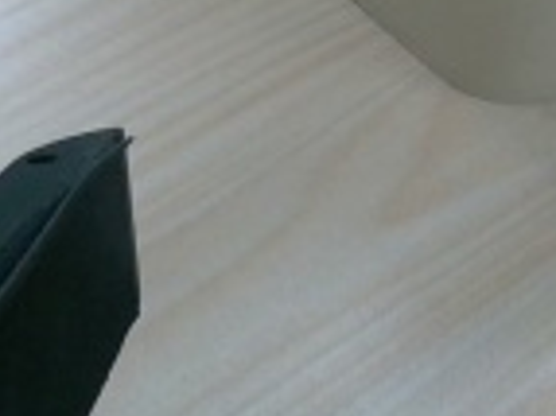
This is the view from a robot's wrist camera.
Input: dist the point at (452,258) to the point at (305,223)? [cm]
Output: about 4 centimetres
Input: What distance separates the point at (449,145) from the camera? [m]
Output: about 0.22 metres
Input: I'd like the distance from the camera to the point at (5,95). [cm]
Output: about 23 centimetres
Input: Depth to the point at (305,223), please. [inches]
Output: about 8 inches
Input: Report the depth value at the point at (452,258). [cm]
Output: about 20 centimetres
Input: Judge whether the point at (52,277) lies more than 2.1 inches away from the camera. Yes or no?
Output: yes
